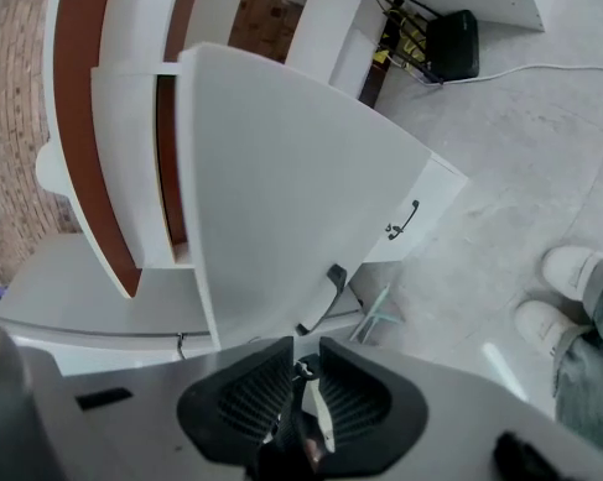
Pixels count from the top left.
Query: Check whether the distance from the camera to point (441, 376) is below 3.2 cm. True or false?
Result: false
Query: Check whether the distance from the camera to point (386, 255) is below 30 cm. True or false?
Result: false
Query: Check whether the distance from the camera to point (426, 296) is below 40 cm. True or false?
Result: false
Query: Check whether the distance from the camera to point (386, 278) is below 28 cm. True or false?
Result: false
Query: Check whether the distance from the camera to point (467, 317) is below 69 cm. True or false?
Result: true
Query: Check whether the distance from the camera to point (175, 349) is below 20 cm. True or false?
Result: false
